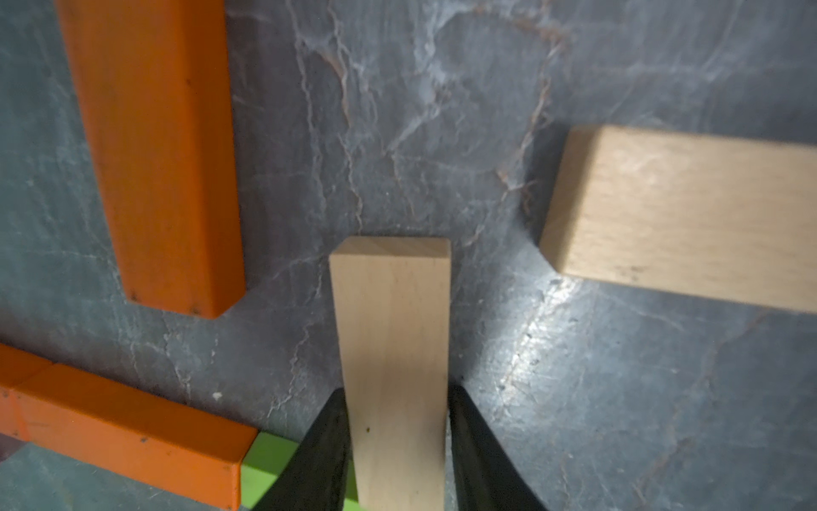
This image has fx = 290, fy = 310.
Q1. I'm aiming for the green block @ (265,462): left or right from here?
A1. left

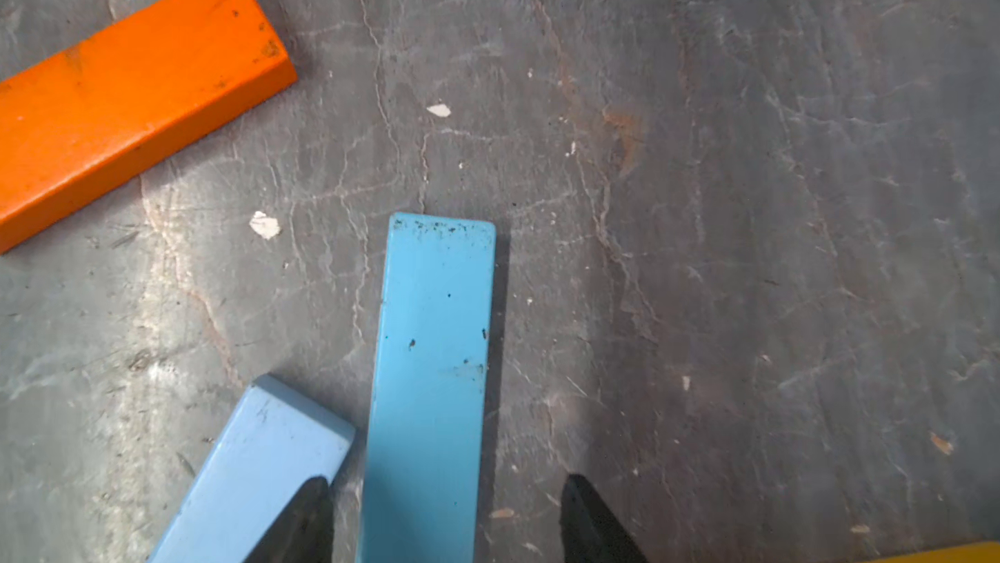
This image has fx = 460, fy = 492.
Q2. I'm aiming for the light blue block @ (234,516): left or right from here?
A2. left

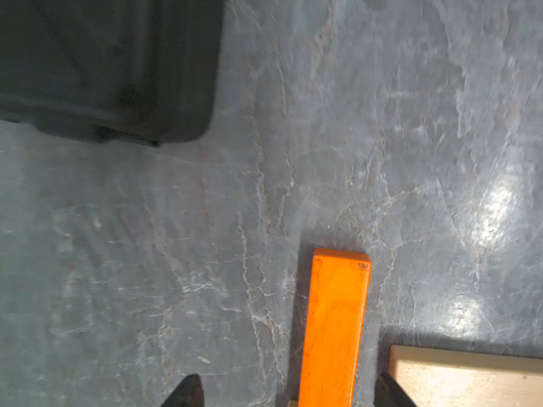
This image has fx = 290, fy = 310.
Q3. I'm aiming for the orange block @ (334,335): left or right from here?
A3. right

